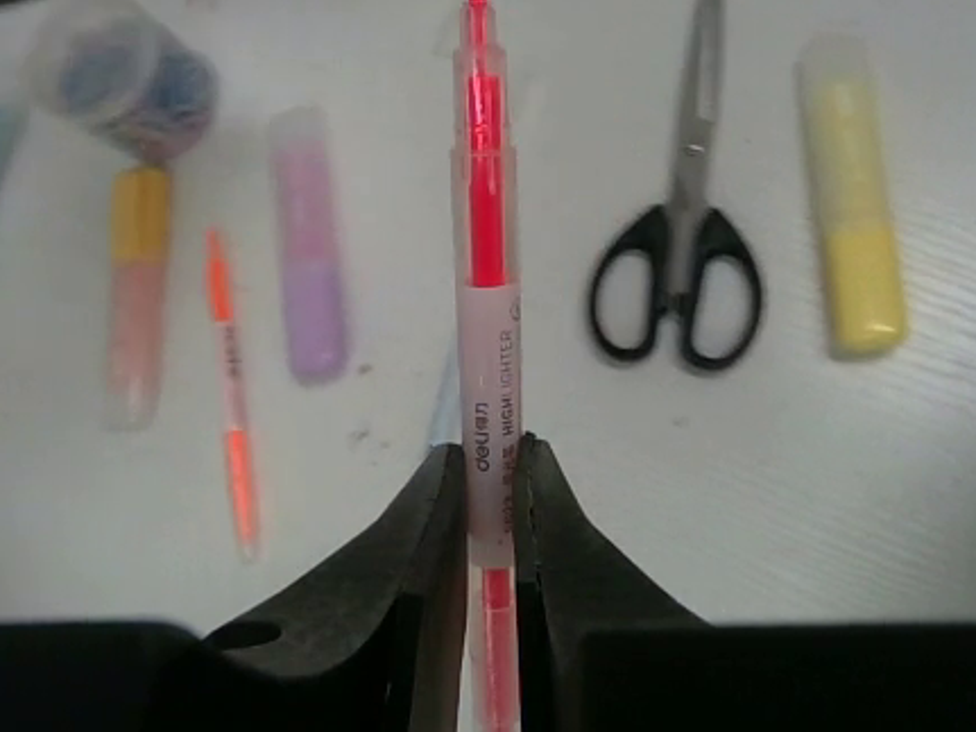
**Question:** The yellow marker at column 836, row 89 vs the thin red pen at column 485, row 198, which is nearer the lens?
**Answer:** thin red pen

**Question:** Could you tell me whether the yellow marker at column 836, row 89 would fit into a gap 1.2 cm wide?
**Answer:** No

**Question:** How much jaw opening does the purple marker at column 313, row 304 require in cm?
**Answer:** 2.4

